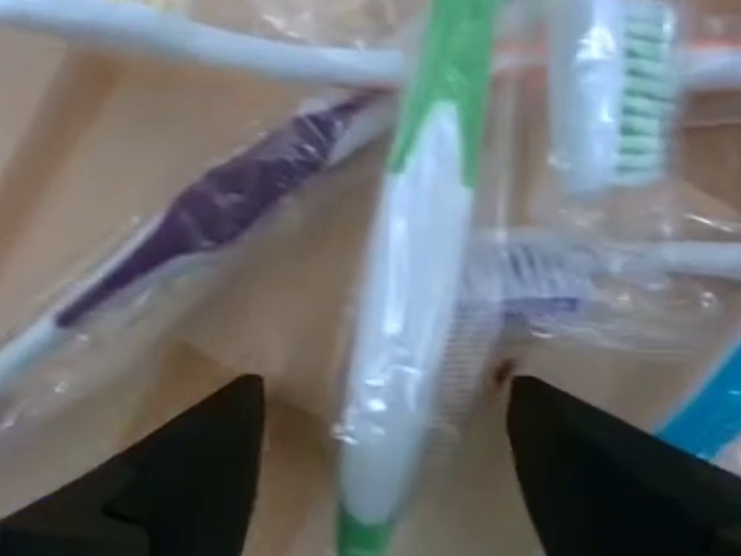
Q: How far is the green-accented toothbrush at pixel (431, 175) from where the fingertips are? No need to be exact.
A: 4 cm.
